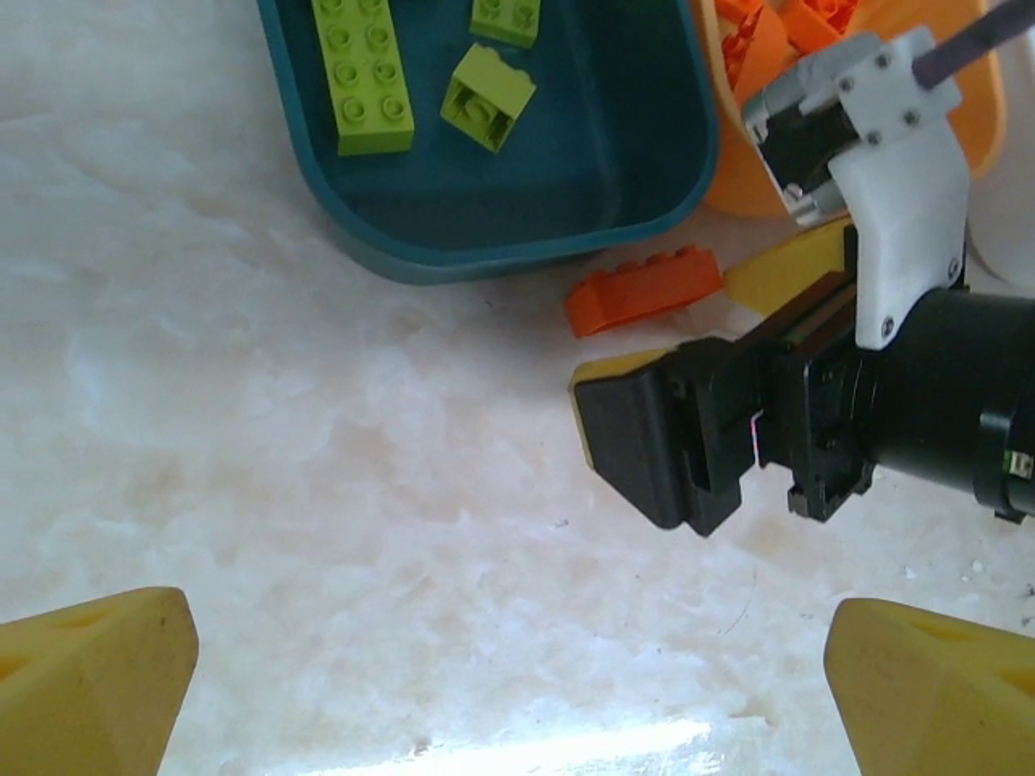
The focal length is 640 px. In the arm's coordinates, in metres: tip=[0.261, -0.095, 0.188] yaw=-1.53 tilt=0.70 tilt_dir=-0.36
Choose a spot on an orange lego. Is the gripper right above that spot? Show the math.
Orange lego: at (644, 291)
Going straight down, the gripper lands at: (377, 550)
Gap right in the image ≈ 0.105 m
Gap up in the image ≈ 0.109 m
Image right, in the arm's axes = (cos(yaw), sin(yaw)) = (cos(-1.53), sin(-1.53)) = (0.041, -0.999)
Image up, in the arm's axes = (-sin(yaw), cos(yaw)) = (0.999, 0.041)
Move = gap right * image right + gap up * image up = 0.105 * (0.041, -0.999) + 0.109 * (0.999, 0.041) = (0.113, -0.100) m
Goal = tip + move = (0.261, -0.095) + (0.113, -0.100) = (0.374, -0.195) m
Distance to move = sqrt(0.113^2 + (-0.100)^2) = 0.151 m
Lined up (within 0.02 m)? 0.151 >= 0.02, so no
